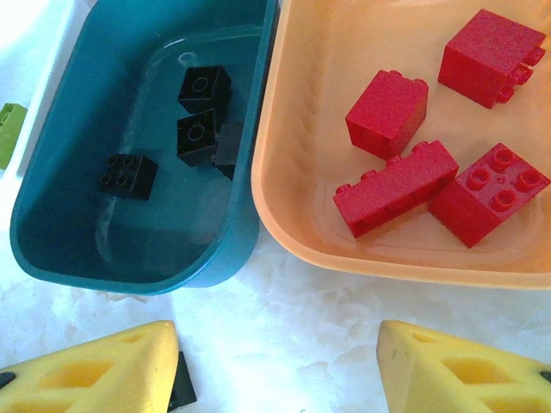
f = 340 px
How much should the claw move across and up or down to aim at the orange container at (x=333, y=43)?
right 4.5 cm / up 7.5 cm
Fingertips to the teal tub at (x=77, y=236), what's the distance?
21.9 cm
how far do the fingers have to go forward to get to the orange container
21.8 cm
